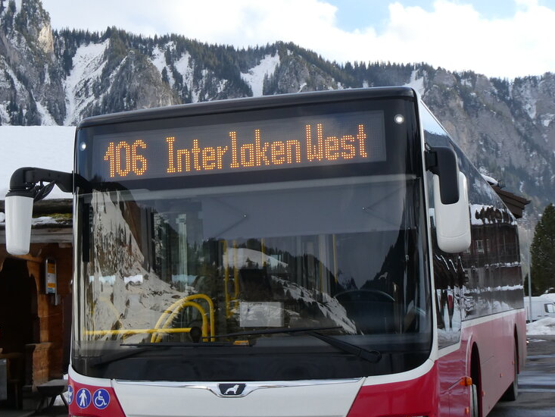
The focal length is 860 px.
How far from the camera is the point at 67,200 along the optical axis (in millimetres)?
10265

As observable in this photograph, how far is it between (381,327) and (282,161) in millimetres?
1249

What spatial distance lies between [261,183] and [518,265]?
8.67m

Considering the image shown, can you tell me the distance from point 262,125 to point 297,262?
100cm

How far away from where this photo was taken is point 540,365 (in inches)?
787

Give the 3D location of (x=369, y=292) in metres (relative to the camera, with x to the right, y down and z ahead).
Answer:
(0.55, 0.50, 5.17)

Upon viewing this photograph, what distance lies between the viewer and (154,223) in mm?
5590

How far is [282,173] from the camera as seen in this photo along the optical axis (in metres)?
5.53

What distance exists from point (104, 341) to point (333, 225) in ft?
5.43

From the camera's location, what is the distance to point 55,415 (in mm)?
12917

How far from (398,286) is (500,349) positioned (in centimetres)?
510

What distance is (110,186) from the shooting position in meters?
5.75

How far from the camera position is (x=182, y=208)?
18.4ft

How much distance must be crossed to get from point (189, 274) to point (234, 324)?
44 cm

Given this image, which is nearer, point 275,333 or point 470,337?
point 275,333

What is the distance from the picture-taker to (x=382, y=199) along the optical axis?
5.37 meters

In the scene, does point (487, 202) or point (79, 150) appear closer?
point (79, 150)

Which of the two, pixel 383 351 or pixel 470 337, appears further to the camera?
pixel 470 337

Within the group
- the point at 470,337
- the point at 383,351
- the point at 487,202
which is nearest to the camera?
the point at 383,351

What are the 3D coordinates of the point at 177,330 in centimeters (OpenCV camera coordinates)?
(-62, 76, 531)

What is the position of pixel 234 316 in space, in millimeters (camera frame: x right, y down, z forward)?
(-264, 661, 5253)

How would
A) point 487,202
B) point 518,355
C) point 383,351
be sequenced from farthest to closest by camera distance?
point 518,355 > point 487,202 > point 383,351

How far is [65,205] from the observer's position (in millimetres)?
10137
